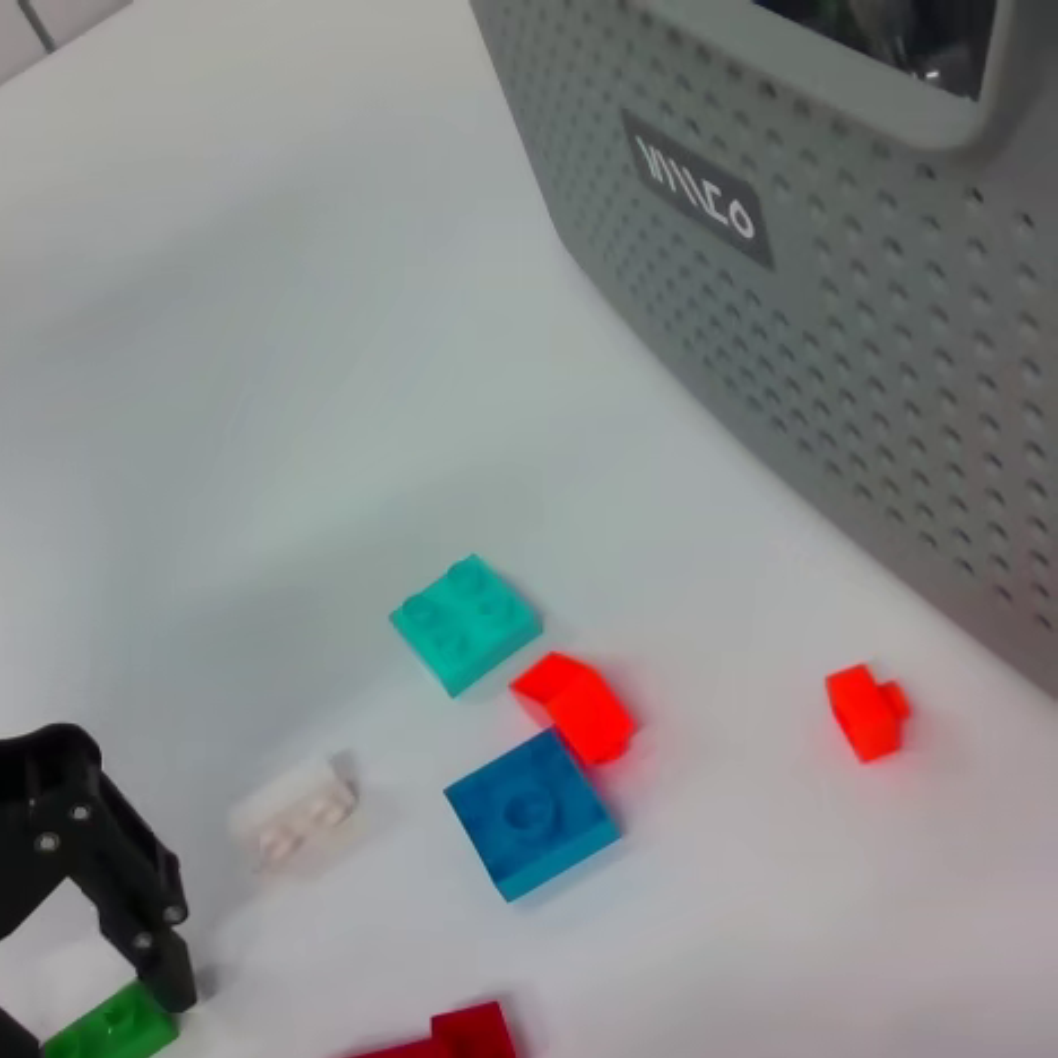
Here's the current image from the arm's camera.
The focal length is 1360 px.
If the green block at <132, 1027> and the bright red block at <473, 1034> were both pushed leftward across the camera's view, which of the green block at <132, 1027> or the bright red block at <473, 1034> would be in the lead? Format: JSON -> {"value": "the green block"}
Someone meant to say 'the right one' of the bright red block at <473, 1034> and the green block at <132, 1027>, as the camera sees them, but said 'the left one' by mistake. Which did they intend, the green block at <132, 1027> or the bright red block at <473, 1034>? Format: JSON -> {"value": "the bright red block"}
